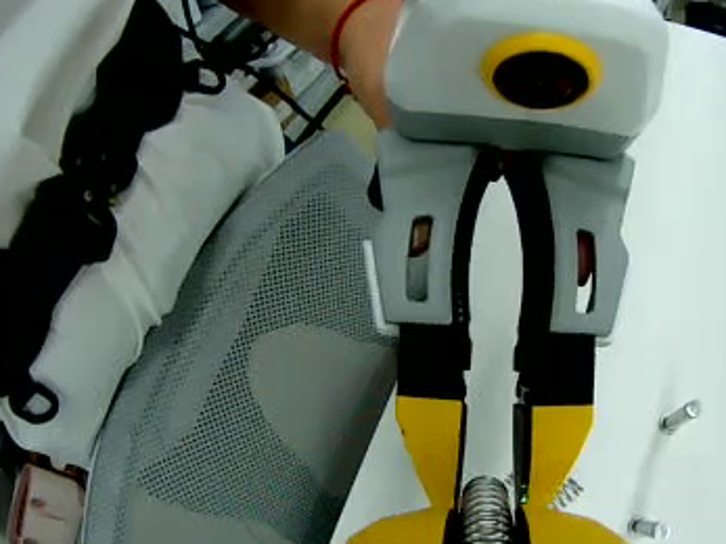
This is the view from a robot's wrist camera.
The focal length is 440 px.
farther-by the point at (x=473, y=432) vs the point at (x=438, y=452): 18 centimeters
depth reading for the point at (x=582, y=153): 12 centimeters
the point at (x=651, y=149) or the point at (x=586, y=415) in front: the point at (x=586, y=415)
